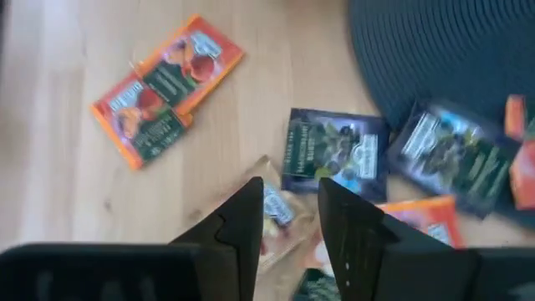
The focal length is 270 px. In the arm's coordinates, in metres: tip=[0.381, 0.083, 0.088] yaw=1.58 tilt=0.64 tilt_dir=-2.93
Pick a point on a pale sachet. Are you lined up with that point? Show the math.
Pale sachet: pixel (272, 201)
Spot straight below the gripper: (301, 208)
Error right in the picture ≈ -0.021 m
Error up in the picture ≈ 0.005 m
Picture right, in the arm's axes = (cos(yaw), sin(yaw)) = (cos(1.58), sin(1.58)) = (-0.009, 1.000)
Picture up, in the arm's axes = (-sin(yaw), cos(yaw)) = (-1.000, -0.009)
Move = error right × picture right + error up × picture up = -0.021 × (-0.009, 1.000) + 0.005 × (-1.000, -0.009) = (-0.005, -0.021) m
Goal = tip + move = (0.381, 0.083) + (-0.005, -0.021) = (0.376, 0.062) m
Distance to move = √((-0.005)² + (-0.021)²) = 0.022 m
Lined up (within 0.02 m)? 0.022 ≥ 0.02, so no
